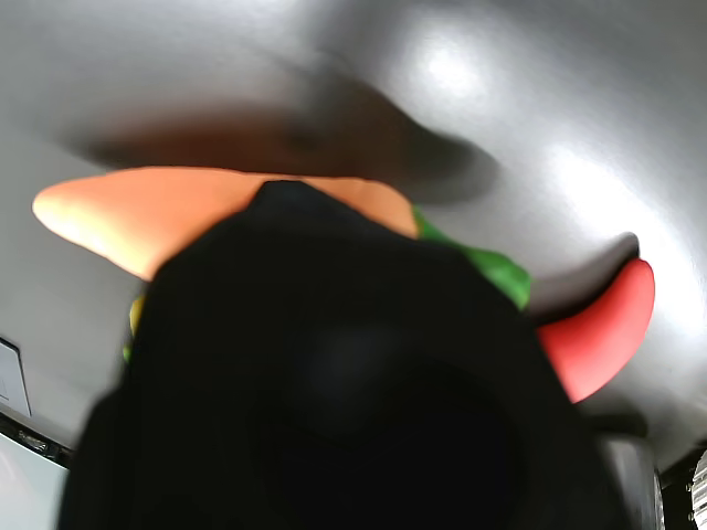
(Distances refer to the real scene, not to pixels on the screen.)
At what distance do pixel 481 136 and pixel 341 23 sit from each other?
0.045m

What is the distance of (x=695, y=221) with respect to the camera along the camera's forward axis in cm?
12.6

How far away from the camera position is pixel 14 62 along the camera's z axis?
0.098 meters

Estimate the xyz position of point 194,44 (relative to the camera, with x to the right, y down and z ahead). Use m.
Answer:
(-0.035, -0.054, 0.099)

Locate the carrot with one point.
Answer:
[145, 215]

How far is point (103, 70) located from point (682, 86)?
15.8 centimetres

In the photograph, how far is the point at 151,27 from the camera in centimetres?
9.5

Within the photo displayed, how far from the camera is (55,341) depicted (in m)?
0.200

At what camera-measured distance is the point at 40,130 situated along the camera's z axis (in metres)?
0.116

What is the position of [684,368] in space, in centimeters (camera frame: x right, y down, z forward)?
(18.4, 5.4, 19.3)

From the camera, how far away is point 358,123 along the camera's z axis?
0.115 metres

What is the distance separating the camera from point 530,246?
0.458 ft

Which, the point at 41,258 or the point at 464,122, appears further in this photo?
the point at 41,258

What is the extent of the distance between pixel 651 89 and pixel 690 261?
0.262 ft

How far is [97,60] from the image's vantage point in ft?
0.330

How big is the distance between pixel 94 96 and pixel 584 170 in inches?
5.45

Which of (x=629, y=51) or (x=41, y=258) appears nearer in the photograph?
(x=629, y=51)
